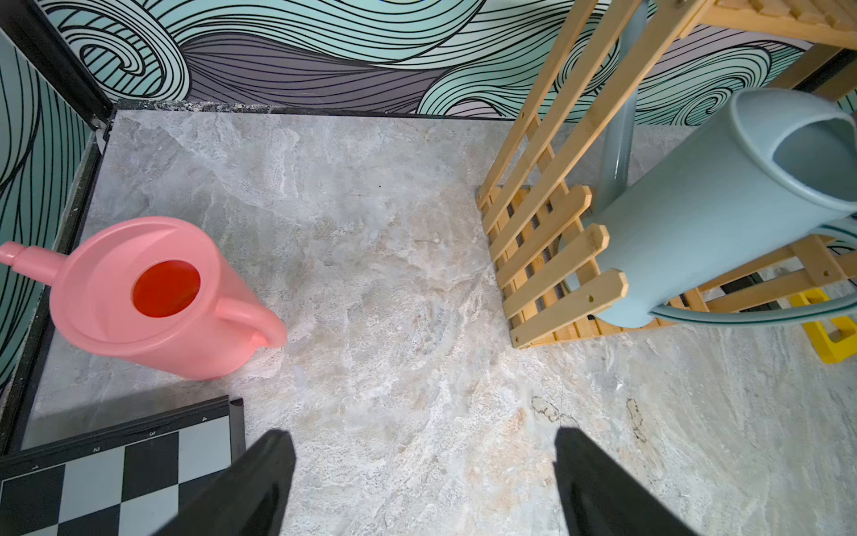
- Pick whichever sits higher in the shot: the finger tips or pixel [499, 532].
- The finger tips.
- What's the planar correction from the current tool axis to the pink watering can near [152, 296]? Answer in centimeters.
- 19.2 centimeters left, 2.2 centimeters down.
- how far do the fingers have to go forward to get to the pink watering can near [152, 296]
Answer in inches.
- 4.8 inches.
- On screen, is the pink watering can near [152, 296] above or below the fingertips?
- Above.
